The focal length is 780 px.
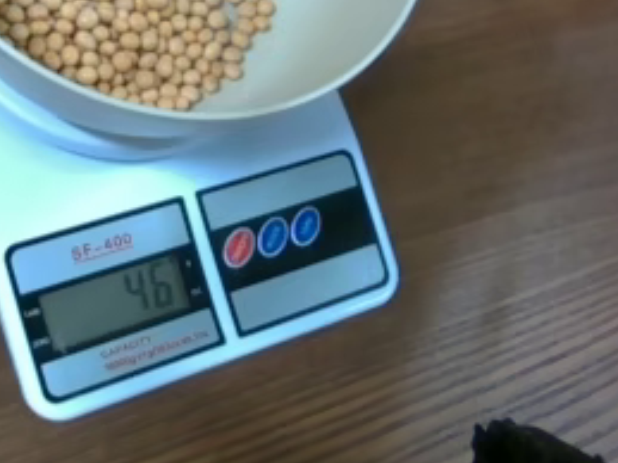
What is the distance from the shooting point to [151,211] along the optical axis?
0.27 meters

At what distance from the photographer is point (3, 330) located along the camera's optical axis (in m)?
0.25

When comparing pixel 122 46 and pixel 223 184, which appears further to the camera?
pixel 223 184

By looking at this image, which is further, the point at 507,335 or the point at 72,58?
the point at 507,335

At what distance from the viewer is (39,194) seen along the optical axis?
25.4cm

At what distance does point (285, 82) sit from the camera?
0.848ft

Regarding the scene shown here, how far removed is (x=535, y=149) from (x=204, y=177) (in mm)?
170

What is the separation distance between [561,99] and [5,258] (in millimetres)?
271

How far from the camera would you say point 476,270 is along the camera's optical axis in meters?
0.35

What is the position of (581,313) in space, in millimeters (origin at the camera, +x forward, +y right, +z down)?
(370, 114, 35)

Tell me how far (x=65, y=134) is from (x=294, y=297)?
107 mm

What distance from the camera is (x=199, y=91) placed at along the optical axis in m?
0.27

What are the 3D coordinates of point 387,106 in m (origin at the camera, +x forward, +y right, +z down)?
(0.352, 0.033, -0.055)

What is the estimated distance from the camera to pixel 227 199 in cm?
28.7

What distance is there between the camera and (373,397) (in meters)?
0.32

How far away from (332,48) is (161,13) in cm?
6.3

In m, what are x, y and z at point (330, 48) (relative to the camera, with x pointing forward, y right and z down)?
(0.251, 0.006, -0.058)

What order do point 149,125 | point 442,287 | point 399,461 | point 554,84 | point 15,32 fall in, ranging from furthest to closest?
point 554,84 > point 442,287 > point 399,461 > point 15,32 > point 149,125

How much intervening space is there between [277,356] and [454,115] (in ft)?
0.46

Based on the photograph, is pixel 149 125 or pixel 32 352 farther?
pixel 32 352

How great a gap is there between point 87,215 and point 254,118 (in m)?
0.09

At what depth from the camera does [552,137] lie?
0.39m

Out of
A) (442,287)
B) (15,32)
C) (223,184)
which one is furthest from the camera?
(442,287)
